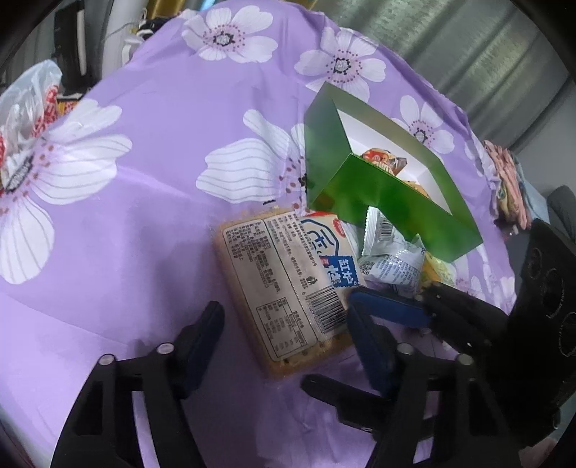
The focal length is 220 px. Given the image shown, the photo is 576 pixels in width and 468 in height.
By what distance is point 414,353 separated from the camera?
6.7cm

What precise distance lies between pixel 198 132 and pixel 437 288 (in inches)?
9.71

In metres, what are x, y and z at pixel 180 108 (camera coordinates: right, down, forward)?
(-0.115, -0.151, 0.189)

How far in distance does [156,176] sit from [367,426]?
198mm

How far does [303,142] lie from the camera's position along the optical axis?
25.2cm

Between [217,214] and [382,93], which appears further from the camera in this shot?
[382,93]

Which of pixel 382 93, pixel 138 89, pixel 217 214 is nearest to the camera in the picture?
pixel 217 214

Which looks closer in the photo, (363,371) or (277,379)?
(277,379)

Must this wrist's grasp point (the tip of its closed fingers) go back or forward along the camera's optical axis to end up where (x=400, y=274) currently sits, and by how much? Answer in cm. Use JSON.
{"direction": "forward", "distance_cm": 3.0}

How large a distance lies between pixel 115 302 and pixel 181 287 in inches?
1.64

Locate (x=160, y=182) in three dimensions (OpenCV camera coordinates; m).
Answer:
(-0.093, -0.047, 0.141)

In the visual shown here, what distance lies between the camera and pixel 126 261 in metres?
0.106

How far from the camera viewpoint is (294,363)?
105 mm

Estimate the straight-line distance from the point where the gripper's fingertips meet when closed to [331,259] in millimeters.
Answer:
52

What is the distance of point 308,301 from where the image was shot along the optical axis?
12.2cm

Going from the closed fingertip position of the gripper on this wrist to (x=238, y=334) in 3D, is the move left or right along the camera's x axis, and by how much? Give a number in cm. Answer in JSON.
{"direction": "left", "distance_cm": 2.7}

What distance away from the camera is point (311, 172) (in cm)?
21.0

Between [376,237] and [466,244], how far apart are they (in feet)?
0.604

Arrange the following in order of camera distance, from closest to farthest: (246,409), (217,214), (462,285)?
(246,409), (217,214), (462,285)

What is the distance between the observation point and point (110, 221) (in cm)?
11.1

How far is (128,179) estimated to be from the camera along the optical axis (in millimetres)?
129

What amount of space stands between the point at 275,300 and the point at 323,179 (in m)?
0.113

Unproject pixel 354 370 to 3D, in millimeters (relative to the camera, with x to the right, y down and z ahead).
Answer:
(48, 89, 134)

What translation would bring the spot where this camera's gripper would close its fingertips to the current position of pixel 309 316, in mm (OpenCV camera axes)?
(13, 4, -13)

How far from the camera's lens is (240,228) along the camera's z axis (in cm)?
13.4

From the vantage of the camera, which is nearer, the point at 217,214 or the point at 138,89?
the point at 217,214

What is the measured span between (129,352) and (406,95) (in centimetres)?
70.6
